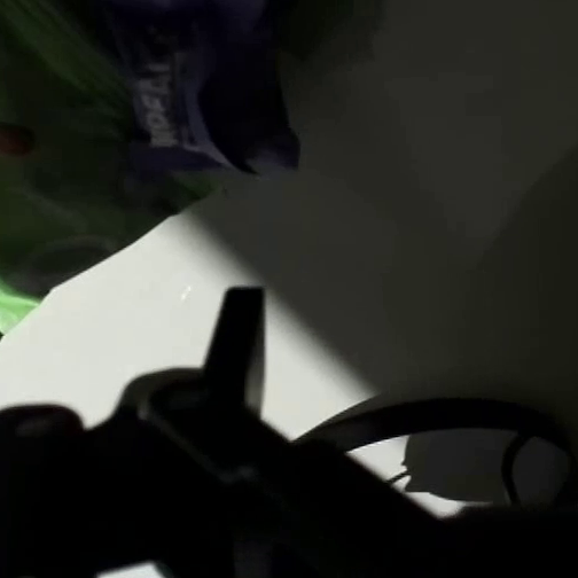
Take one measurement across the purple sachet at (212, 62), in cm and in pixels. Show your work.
Actual span ≈ 3.8 cm
Endpoints: (129, 80), (275, 50)
Apparent span = √((275 - 129)² + (80 - 50)²) = 149 px
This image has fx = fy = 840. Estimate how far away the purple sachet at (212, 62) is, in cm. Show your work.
Depth = focal length · actual span / apparent span = 840 · 3.8 / 149 = 21.4 cm
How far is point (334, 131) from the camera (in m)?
0.263
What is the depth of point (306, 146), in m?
0.264
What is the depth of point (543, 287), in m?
0.336
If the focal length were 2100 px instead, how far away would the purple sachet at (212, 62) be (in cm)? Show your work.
Depth = focal length · actual span / apparent span = 2100 · 3.8 / 149 = 53.6 cm
